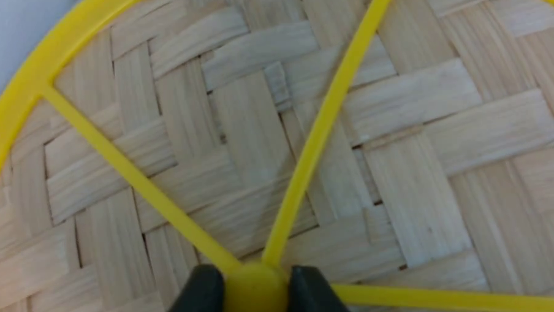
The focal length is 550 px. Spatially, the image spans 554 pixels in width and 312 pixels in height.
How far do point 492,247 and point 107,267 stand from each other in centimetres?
8.0

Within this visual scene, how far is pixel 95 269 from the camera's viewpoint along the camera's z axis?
12.1cm

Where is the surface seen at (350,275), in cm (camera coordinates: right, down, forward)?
(1.5, 2.5, 11.4)

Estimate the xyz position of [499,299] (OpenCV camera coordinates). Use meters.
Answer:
(0.042, 0.027, 0.108)

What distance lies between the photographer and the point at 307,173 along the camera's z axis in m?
0.118

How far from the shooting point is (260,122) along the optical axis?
12.2cm

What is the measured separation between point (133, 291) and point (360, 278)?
1.91 inches

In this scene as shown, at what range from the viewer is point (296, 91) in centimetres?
12.2

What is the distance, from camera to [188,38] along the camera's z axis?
0.132 m

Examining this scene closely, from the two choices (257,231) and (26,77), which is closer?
(257,231)

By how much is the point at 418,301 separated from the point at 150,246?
5.7cm

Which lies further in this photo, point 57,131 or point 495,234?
point 57,131

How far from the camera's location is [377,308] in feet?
0.362

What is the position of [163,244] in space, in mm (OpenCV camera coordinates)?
(-25, 19, 119)

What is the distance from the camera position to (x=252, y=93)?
4.88 inches

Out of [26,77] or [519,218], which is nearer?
[519,218]

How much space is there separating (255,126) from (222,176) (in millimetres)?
13

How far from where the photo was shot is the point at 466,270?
0.110 m

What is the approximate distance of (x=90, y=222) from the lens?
0.405ft

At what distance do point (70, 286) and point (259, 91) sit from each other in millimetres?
61
